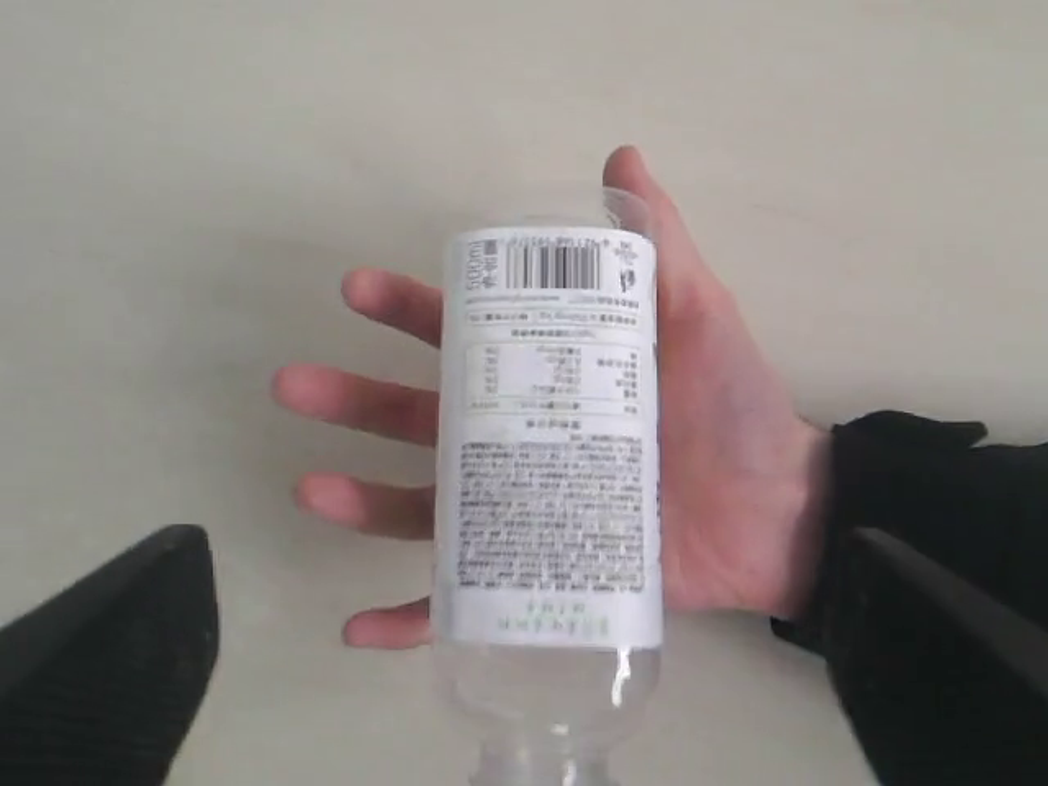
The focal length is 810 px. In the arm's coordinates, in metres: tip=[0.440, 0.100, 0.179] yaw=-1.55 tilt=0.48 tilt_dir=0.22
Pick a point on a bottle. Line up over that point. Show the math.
Bottle: pixel (554, 460)
Spot straight below the gripper: (534, 545)
Gap right in the image ≈ 0.003 m
Gap up in the image ≈ 0.017 m
Image right, in the arm's axes = (cos(yaw), sin(yaw)) = (cos(-1.55), sin(-1.55)) = (0.021, -1.000)
Image up, in the arm's axes = (-sin(yaw), cos(yaw)) = (1.000, 0.021)
Move = gap right × image right + gap up × image up = 0.003 × (0.021, -1.000) + 0.017 × (1.000, 0.021) = (0.017, -0.003) m
New position = tip + move = (0.440, 0.100) + (0.017, -0.003) = (0.457, 0.097) m
Distance to move = √(0.017² + (-0.003)²) = 0.017 m
Lined up to begin with (within 0.02 m)? 0.017 < 0.02, so yes
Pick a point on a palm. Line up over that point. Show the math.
Palm: pixel (729, 477)
Spot straight below the gripper: (534, 545)
Gap right in the image ≈ 0.049 m
Gap up in the image ≈ 0.012 m
Image right, in the arm's axes = (cos(yaw), sin(yaw)) = (cos(-1.55), sin(-1.55)) = (0.021, -1.000)
Image up, in the arm's axes = (-sin(yaw), cos(yaw)) = (1.000, 0.021)
Move = gap right × image right + gap up × image up = 0.049 × (0.021, -1.000) + 0.012 × (1.000, 0.021) = (0.013, -0.049) m
New position = tip + move = (0.440, 0.100) + (0.013, -0.049) = (0.453, 0.051) m
Distance to move = √(0.013² + (-0.049)²) = 0.051 m
Lined up to begin with (within 0.02 m)? 0.051 ≥ 0.02, so no
